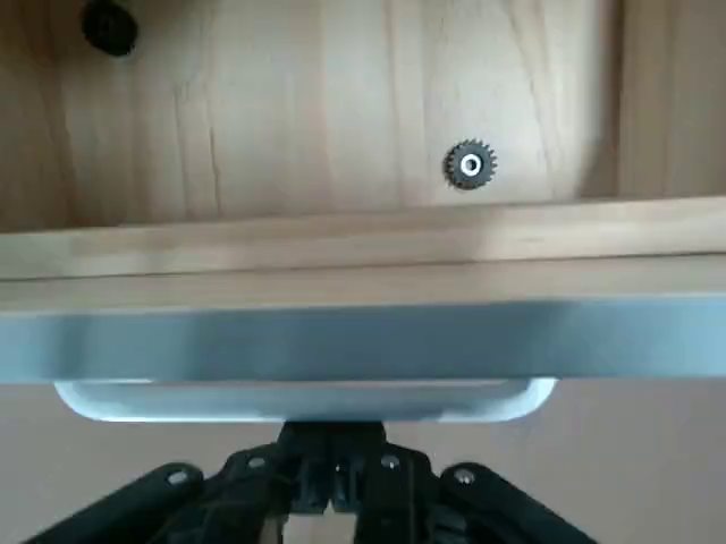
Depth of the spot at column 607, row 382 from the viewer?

About 384 mm.

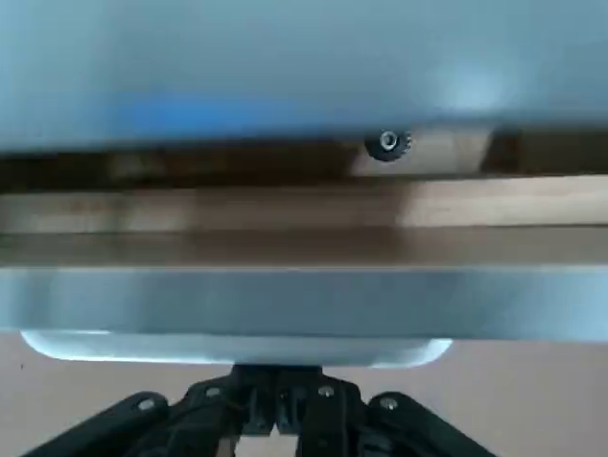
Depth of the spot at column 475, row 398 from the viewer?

About 396 mm.

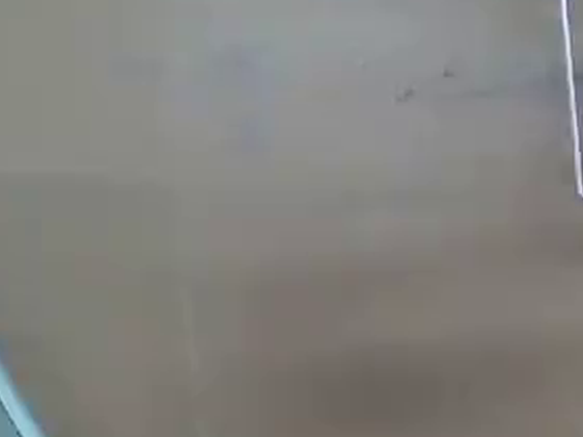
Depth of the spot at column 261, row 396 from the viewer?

About 646 mm.

